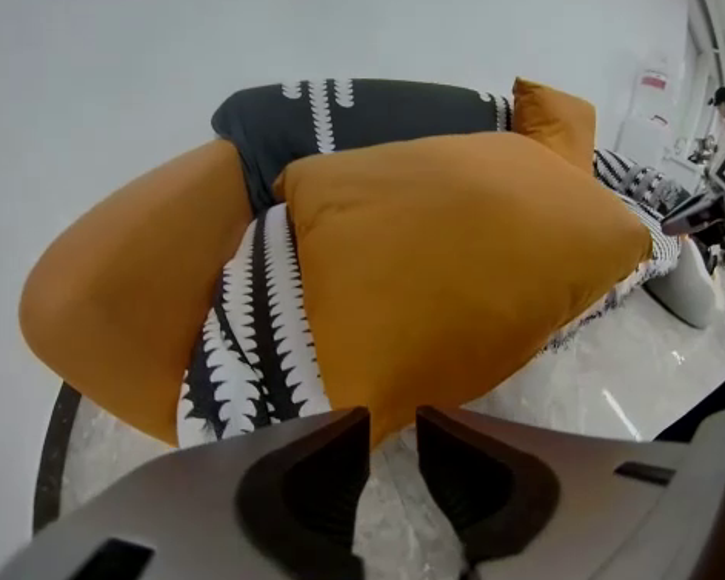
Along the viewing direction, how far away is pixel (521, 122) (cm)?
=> Around 51.1 cm.
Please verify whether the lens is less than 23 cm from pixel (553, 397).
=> No.
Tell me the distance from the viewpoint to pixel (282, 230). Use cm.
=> Around 40.0 cm.
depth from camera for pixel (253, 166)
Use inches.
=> Around 19.4 in.
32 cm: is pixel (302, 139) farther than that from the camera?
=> Yes.
